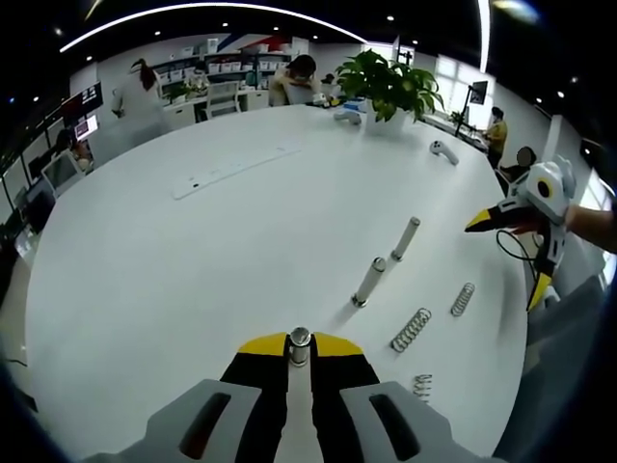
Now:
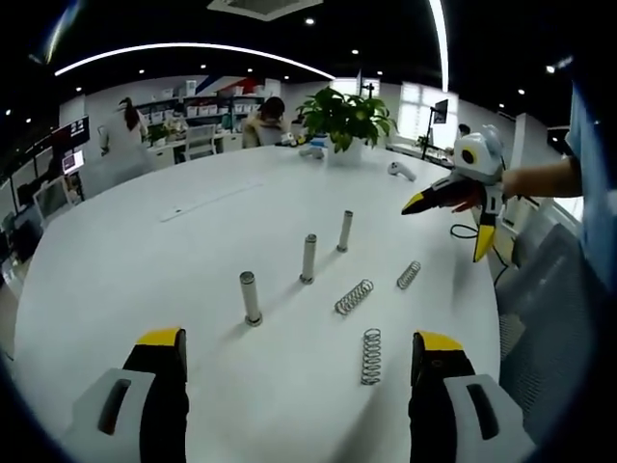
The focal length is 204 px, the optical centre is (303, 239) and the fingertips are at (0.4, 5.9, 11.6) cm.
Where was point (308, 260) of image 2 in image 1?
[368, 285]
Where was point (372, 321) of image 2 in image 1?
[425, 361]
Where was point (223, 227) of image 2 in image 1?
[251, 210]
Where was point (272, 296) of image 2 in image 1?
[320, 323]
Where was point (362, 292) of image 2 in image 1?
[420, 326]
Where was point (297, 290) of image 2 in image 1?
[348, 316]
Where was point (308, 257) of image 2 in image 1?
[369, 282]
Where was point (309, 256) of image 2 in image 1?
[372, 281]
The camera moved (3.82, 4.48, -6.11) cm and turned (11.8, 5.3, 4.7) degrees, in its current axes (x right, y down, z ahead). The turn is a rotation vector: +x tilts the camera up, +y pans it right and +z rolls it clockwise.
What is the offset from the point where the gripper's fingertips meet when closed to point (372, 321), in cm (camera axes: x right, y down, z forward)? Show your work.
Same point in image 1: (425, 361)
Lens distortion: too large to triangulate
Depth ≈ 18.3 cm
Right of the camera ≈ 6.9 cm
Down from the camera ≈ 8.1 cm
From the fingertips = (right, down, depth) - fingertips = (6.9, 8.1, 18.3) - (0.4, 5.9, 11.6) = (6.5, 2.2, 6.7) cm
Between the fingers? no
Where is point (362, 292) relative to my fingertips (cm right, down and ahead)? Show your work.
Same point in image 1: (420, 326)
Lens distortion: too large to triangulate
Depth ≈ 20.9 cm
Right of the camera ≈ 6.4 cm
Down from the camera ≈ 5.7 cm
From the fingertips = (right, down, depth) - fingertips = (6.4, 5.7, 20.9) - (0.4, 5.9, 11.6) = (6.0, -0.2, 9.3) cm
Between the fingers? no
